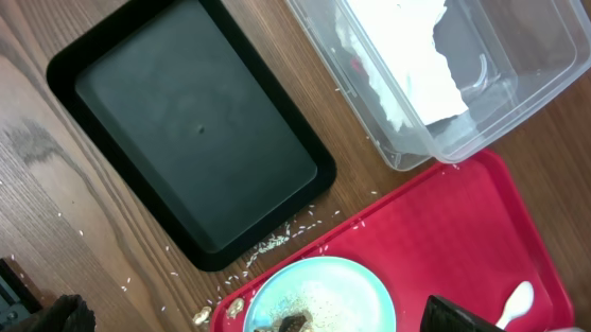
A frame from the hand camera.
The along-axis distance from the fingertips to the light blue plate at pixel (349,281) works out to 0.260 m.
The distance separating the red tray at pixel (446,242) from the fingertips is 0.415 m.
To be in line with the light blue plate, the fingertips should slide 0.113 m to the right.
